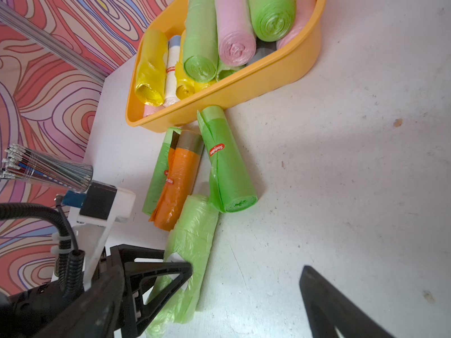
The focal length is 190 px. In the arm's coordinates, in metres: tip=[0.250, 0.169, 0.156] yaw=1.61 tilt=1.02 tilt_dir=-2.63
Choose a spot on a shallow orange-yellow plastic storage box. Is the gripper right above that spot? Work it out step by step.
Shallow orange-yellow plastic storage box: at (283, 67)
Going straight down, the gripper lands at: (291, 265)
Error right in the picture ~ 0.035 m (measured in the arm's xy plane; from this camera angle, the point appears left of the landing spot)
Error up in the picture ~ 0.195 m
Picture right, in the arm's axes = (cos(yaw), sin(yaw)) = (cos(1.61), sin(1.61)) = (-0.039, 0.999)
Picture up, in the arm's axes = (-sin(yaw), cos(yaw)) = (-0.999, -0.039)
Move = error right * picture right + error up * picture up = 0.035 * (-0.039, 0.999) + 0.195 * (-0.999, -0.039) = (-0.196, 0.027) m
Goal = tip + move = (0.250, 0.169) + (-0.196, 0.027) = (0.054, 0.196) m
Distance to move = sqrt((-0.196)**2 + 0.027**2) = 0.198 m
Lined up (within 0.02 m)? 0.198 >= 0.02, so no
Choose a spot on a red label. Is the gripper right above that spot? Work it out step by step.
Red label: at (219, 147)
Going straight down, the gripper lands at: (291, 265)
Error right in the picture ~ -0.063 m
Error up in the picture ~ 0.135 m
Picture right, in the arm's axes = (cos(yaw), sin(yaw)) = (cos(1.61), sin(1.61)) = (-0.039, 0.999)
Picture up, in the arm's axes = (-sin(yaw), cos(yaw)) = (-0.999, -0.039)
Move = error right * picture right + error up * picture up = -0.063 * (-0.039, 0.999) + 0.135 * (-0.999, -0.039) = (-0.132, -0.068) m
Goal = tip + move = (0.250, 0.169) + (-0.132, -0.068) = (0.118, 0.101) m
Distance to move = sqrt((-0.132)**2 + (-0.068)**2) = 0.148 m
Lined up (within 0.02 m)? 0.148 >= 0.02, so no
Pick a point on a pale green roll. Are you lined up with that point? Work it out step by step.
Pale green roll: at (271, 13)
Going straight down, the gripper lands at: (291, 265)
Error right in the picture ~ 0.039 m (measured in the arm's xy plane; from this camera angle, the point appears left of the landing spot)
Error up in the picture ~ 0.234 m
Picture right, in the arm's axes = (cos(yaw), sin(yaw)) = (cos(1.61), sin(1.61)) = (-0.039, 0.999)
Picture up, in the arm's axes = (-sin(yaw), cos(yaw)) = (-0.999, -0.039)
Move = error right * picture right + error up * picture up = 0.039 * (-0.039, 0.999) + 0.234 * (-0.999, -0.039) = (-0.235, 0.030) m
Goal = tip + move = (0.250, 0.169) + (-0.235, 0.030) = (0.015, 0.199) m
Distance to move = sqrt((-0.235)**2 + 0.030**2) = 0.237 m
Lined up (within 0.02 m)? 0.237 >= 0.02, so no
